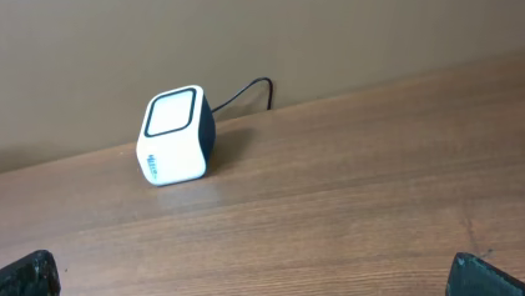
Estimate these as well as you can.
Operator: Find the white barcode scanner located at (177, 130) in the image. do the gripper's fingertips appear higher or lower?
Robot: lower
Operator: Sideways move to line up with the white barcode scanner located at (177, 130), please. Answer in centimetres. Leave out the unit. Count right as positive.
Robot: -10.0
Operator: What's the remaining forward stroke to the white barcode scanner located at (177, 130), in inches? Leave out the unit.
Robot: 15.6
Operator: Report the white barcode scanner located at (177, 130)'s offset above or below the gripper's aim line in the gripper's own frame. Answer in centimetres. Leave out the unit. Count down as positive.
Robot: 15.5
